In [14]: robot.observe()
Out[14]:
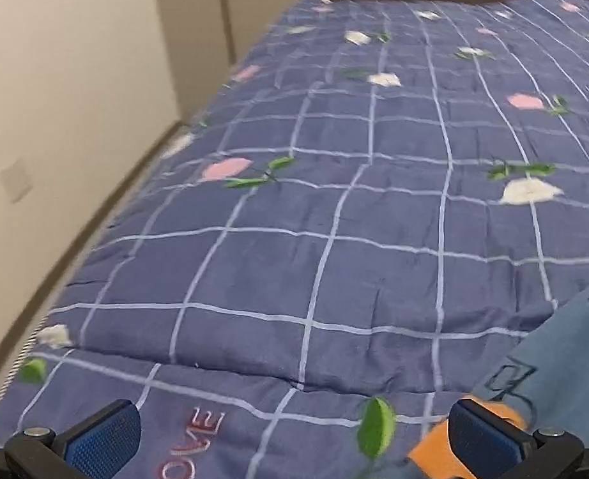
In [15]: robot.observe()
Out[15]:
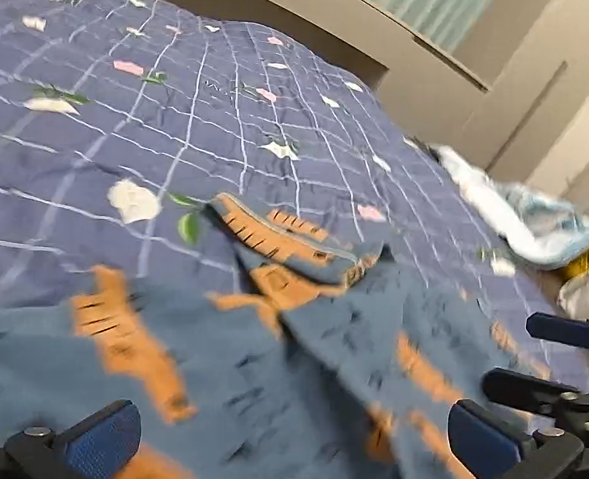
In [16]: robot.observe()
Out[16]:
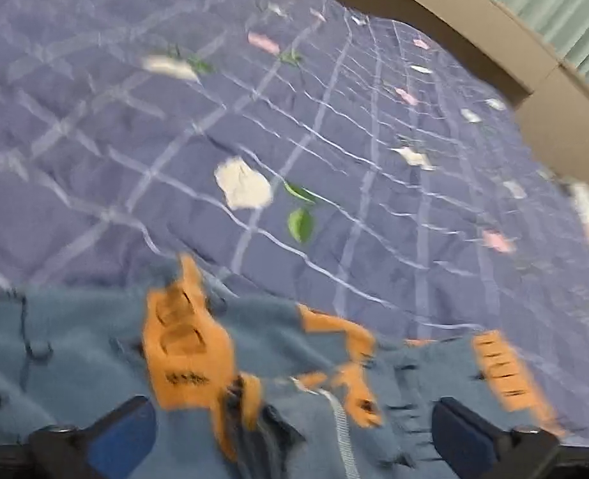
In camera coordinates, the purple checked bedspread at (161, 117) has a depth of 31.7 cm.
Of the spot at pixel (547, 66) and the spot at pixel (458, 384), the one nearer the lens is the spot at pixel (458, 384).
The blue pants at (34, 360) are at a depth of 13.9 cm.
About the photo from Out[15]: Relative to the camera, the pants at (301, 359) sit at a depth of 27.5 cm.
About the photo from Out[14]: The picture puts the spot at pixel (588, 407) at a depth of 18.1 cm.
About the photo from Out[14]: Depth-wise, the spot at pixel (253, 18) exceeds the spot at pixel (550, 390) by 145.8 cm.
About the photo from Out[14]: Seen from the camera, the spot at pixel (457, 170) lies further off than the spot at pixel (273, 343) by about 13.0 cm.
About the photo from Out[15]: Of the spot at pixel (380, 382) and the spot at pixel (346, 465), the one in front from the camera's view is the spot at pixel (346, 465).
